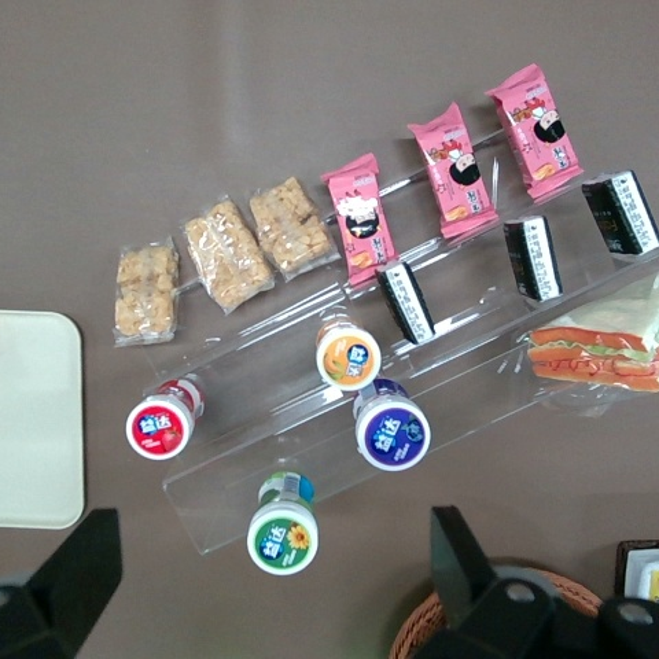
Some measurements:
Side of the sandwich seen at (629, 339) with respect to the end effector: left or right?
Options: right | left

right

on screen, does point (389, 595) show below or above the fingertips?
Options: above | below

below

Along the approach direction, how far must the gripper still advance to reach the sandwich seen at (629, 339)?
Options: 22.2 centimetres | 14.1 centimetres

22.2 centimetres

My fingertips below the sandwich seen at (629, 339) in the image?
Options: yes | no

yes

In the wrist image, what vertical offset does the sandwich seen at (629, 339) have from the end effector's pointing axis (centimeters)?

Up: 1.8 centimetres

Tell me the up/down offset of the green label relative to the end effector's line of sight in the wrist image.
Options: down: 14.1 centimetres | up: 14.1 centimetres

down: 14.1 centimetres

